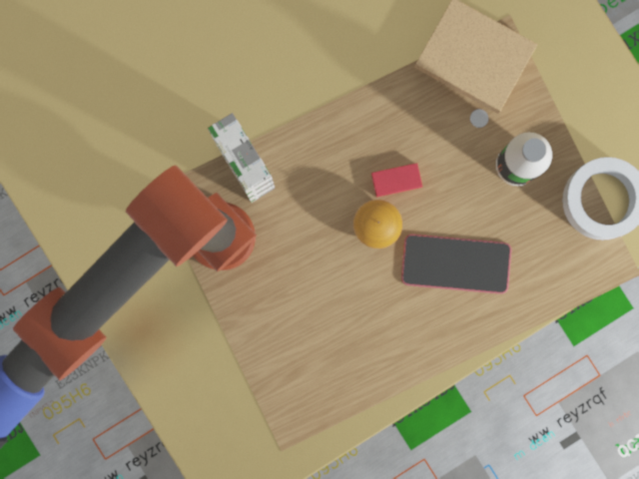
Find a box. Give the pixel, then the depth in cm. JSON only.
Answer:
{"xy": [475, 55], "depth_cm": 218.9}

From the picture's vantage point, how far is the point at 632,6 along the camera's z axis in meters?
2.96

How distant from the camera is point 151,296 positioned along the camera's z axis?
2201mm

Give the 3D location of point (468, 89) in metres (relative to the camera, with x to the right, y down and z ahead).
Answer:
(0.204, -0.206, 2.186)

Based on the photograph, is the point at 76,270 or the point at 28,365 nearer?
the point at 28,365

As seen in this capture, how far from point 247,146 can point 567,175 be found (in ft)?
1.55

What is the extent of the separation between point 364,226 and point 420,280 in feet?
0.39

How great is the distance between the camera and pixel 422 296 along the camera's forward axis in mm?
2200

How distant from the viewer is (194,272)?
220.3cm

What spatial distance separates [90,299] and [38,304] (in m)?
0.08

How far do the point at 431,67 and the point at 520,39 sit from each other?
0.420 feet

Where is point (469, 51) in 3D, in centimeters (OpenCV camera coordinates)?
(20.6, -25.8, 218.9)

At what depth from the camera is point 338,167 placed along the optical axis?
2210mm

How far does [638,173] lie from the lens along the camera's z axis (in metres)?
2.16

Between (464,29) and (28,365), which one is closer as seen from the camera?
(28,365)

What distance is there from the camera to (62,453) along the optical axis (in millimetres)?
2912

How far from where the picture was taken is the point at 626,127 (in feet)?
7.27
